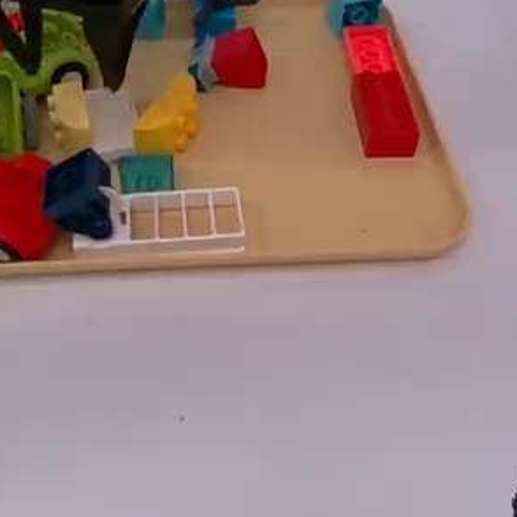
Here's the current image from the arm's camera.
Whats the length of the yellow block at column 166, row 129
(Unit: cm) Digits only. Answer: 5.3
What distance separates the wooden tray at column 283, row 143 from the yellow block at column 166, row 129? (Unit: cm) Digits only. Answer: 8.2
From this vantage point, how far off is the wooden tray? (Unit: cm) Digits only. Answer: 45.5
From the camera, how far is the yellow block at column 166, row 129? (Unit: cm) Digits only. Answer: 42.6
